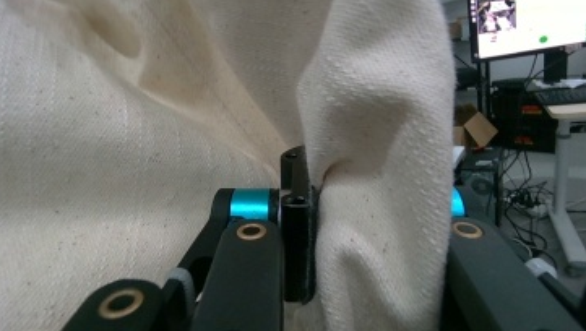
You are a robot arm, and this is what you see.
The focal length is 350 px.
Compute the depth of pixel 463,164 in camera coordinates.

160 centimetres

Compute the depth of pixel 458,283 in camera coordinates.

6 centimetres

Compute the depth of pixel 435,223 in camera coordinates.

7 centimetres

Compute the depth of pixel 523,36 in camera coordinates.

135 centimetres

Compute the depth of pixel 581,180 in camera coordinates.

196 centimetres

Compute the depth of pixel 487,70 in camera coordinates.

274 centimetres

